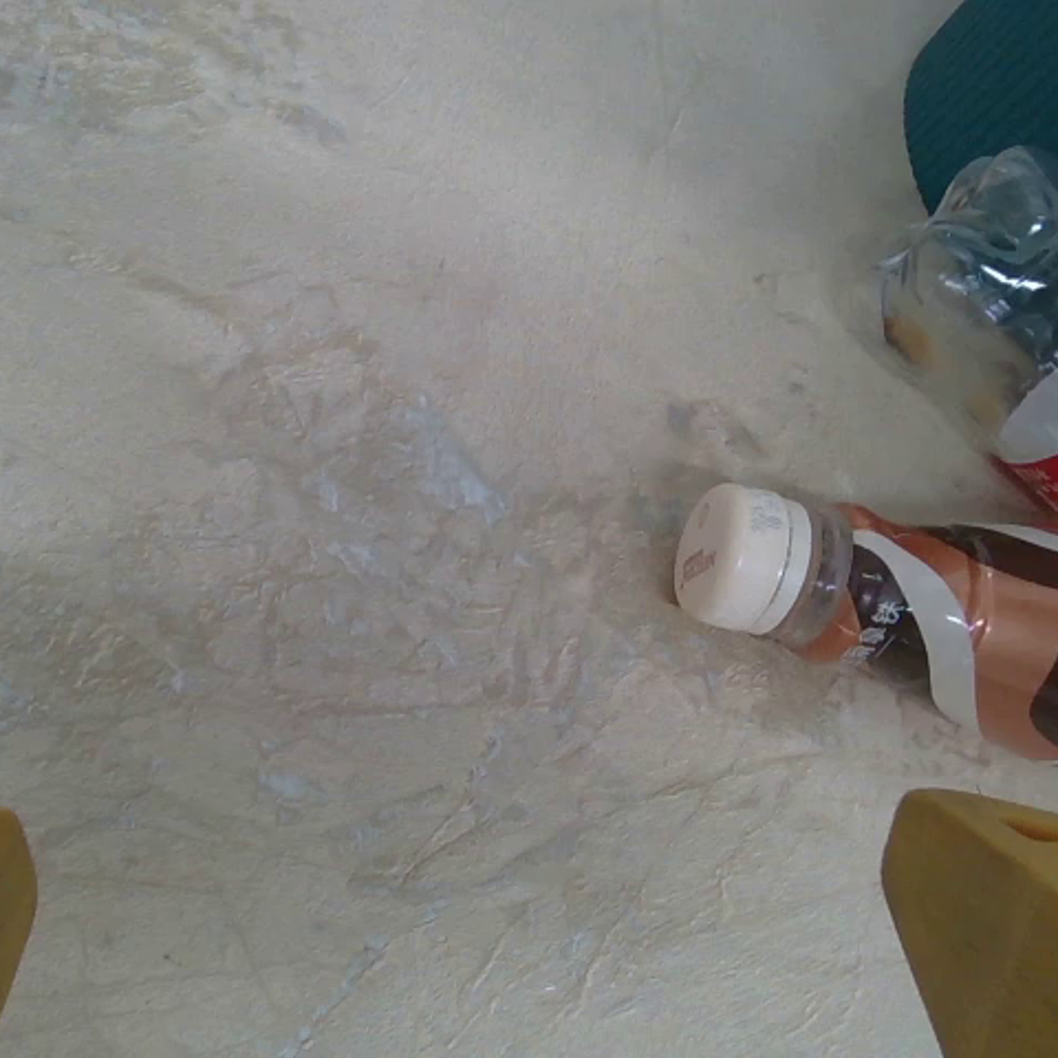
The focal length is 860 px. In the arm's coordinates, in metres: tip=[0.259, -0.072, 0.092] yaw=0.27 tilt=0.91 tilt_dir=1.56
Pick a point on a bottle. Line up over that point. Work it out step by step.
Bottle: at (1021, 627)
Spot straight below the gripper: (310, 856)
Gap right in the image ≈ 0.137 m
Gap up in the image ≈ 0.046 m
Image right, in the arm's axes = (cos(yaw), sin(yaw)) = (cos(0.27), sin(0.27)) = (0.964, 0.267)
Image up, in the arm's axes = (-sin(yaw), cos(yaw)) = (-0.267, 0.964)
Move = gap right · image right + gap up · image up = 0.137 · (0.964, 0.267) + 0.046 · (-0.267, 0.964) = (0.120, 0.081) m
New position = tip + move = (0.259, -0.072) + (0.120, 0.081) = (0.379, 0.009) m
Length of the move = √(0.120² + 0.081²) = 0.145 m
Lined up before moving (within 0.02 m)? 0.145 ≥ 0.02, so no
